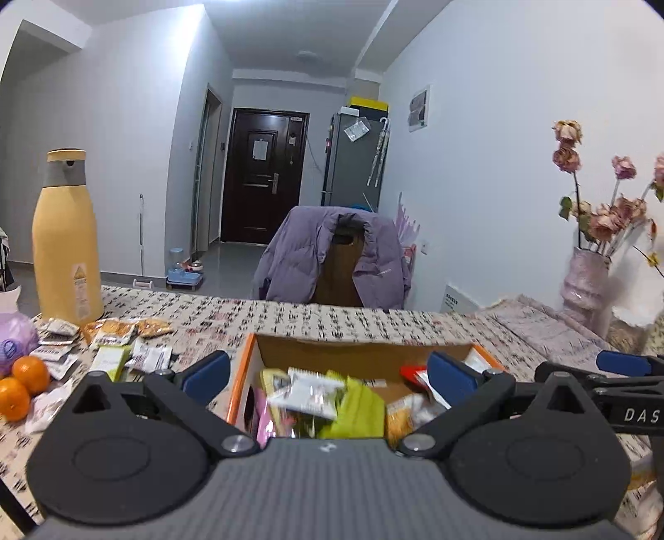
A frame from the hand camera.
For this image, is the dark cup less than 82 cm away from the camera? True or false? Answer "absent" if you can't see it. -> absent
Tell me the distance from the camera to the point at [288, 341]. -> approximately 39.6 cm
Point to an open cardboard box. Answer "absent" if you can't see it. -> [357, 353]
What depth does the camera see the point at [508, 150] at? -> approximately 113.8 cm
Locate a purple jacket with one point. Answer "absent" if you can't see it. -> [382, 260]
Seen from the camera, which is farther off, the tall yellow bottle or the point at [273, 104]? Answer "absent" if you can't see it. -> the point at [273, 104]
